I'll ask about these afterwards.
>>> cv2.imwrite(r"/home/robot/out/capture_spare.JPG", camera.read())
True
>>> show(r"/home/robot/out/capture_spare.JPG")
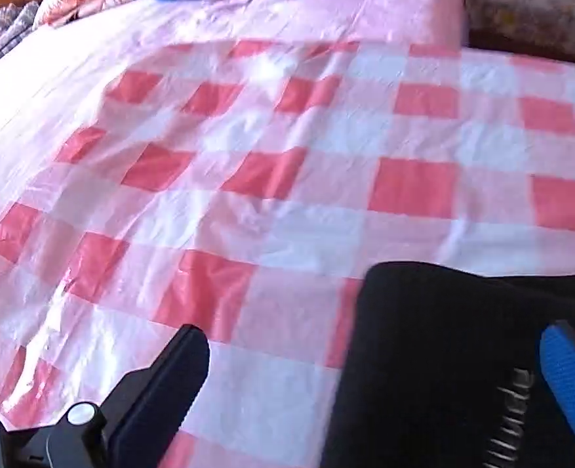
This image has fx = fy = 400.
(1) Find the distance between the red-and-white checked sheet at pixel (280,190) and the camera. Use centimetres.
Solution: 29.3 centimeters
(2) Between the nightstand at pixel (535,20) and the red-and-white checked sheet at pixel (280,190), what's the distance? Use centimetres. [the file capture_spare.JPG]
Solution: 128.8 centimeters
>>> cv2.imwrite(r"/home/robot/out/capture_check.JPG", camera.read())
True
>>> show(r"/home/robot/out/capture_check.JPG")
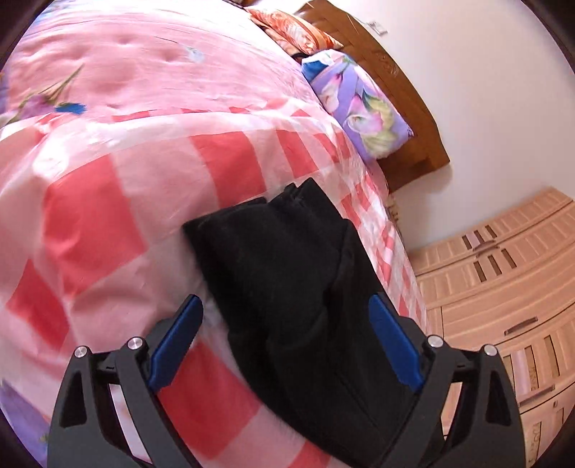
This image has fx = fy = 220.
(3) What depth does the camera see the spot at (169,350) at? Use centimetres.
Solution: 7.1 centimeters
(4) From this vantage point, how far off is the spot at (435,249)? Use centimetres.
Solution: 161.9 centimeters
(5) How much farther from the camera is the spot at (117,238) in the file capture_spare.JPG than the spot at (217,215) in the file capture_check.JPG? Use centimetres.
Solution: 18.0 centimeters
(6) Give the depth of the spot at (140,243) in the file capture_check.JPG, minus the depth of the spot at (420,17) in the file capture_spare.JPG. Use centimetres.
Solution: -65.3 centimeters
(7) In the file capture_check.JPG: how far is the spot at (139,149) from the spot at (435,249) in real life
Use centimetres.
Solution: 206.1 centimeters
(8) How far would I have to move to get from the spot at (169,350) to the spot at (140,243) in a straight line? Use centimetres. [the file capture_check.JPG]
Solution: 5.3 centimeters
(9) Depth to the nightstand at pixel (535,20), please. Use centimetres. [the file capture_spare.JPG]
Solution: 102.1 centimeters
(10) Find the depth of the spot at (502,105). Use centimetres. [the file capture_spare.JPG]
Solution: 31.2 centimeters
